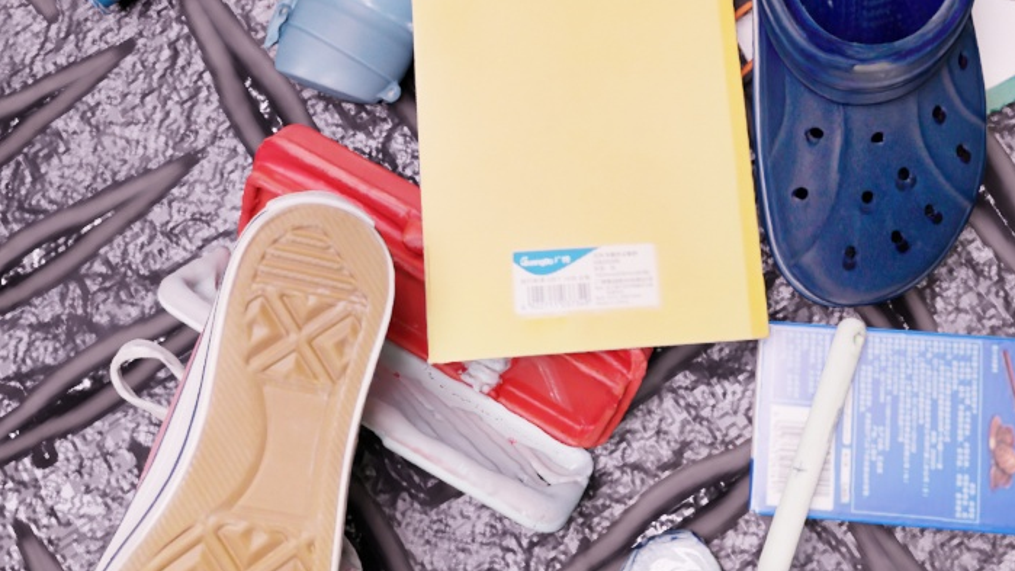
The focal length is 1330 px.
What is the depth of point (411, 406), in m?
0.530
